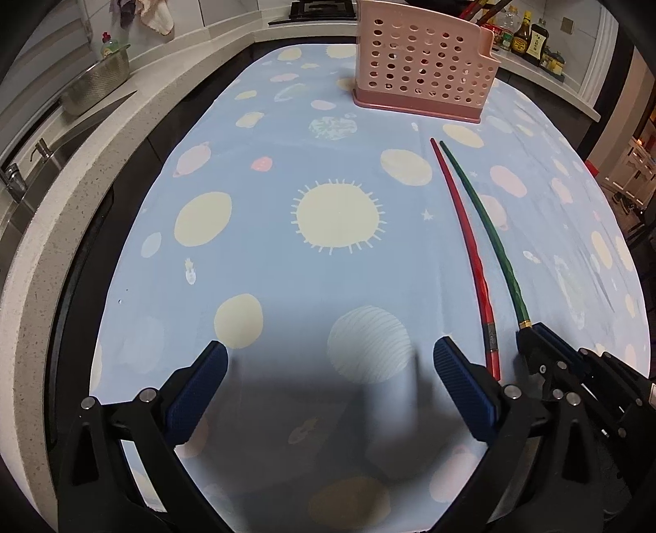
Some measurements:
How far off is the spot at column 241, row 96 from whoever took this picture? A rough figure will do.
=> The spot at column 241, row 96 sits 11in from the camera.
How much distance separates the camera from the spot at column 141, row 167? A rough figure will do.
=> From the viewpoint of this photo, the spot at column 141, row 167 is 10in away.
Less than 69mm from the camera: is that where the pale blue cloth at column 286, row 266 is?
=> no
